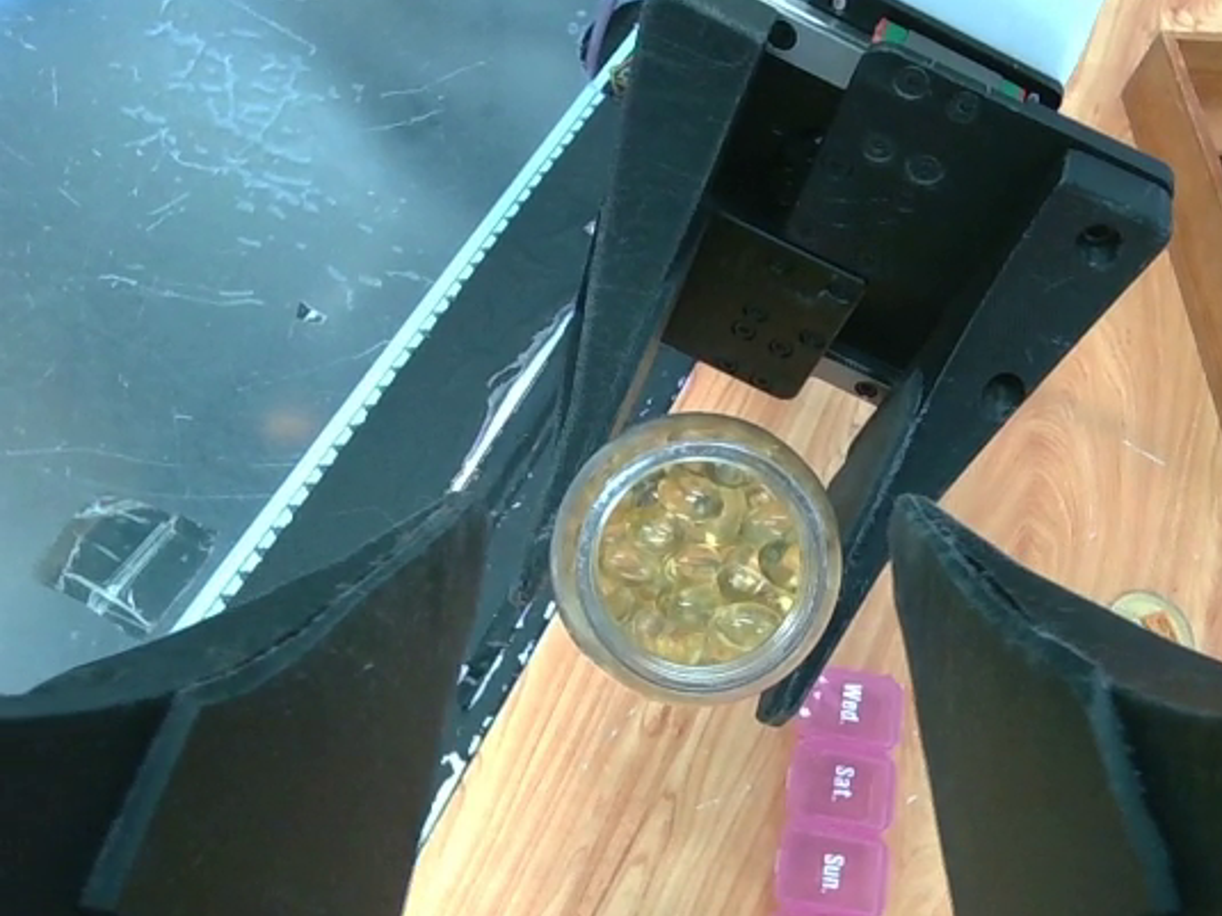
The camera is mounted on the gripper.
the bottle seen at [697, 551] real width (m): 0.05
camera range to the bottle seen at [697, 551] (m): 0.14
